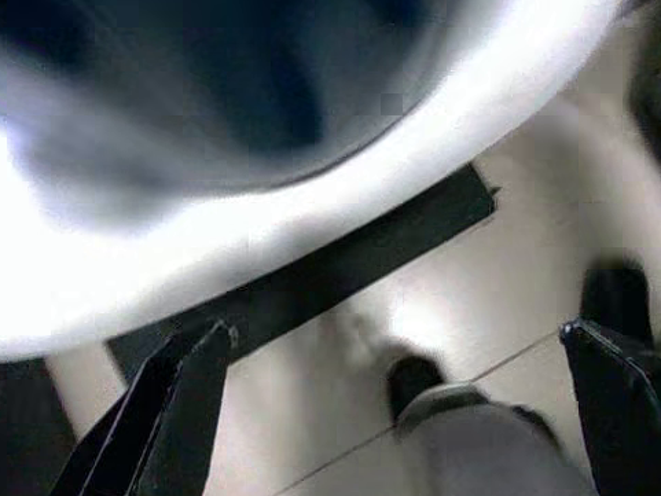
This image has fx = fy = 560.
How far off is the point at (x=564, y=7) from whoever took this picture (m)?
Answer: 0.271 metres
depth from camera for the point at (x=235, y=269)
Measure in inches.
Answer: 10.8 inches
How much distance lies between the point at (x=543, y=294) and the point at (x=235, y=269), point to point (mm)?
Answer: 481 millimetres
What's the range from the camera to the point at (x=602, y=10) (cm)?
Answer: 27.0 centimetres
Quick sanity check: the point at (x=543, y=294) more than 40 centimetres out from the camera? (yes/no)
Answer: yes
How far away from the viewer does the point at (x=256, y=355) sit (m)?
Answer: 0.673 metres
